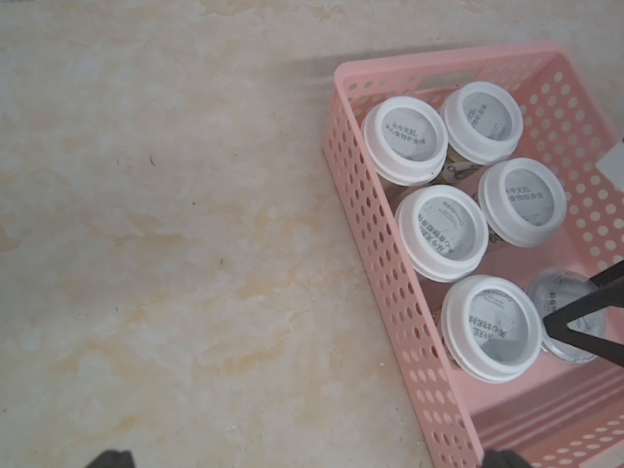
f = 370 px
Compared with the jaws, is the pink basket @ <603, 430> on the left or the right?
=> Easy: right.
How far is the pink basket @ <603, 430> from me, looking through this camera, in cm?
=> Depth: 30.4 cm.
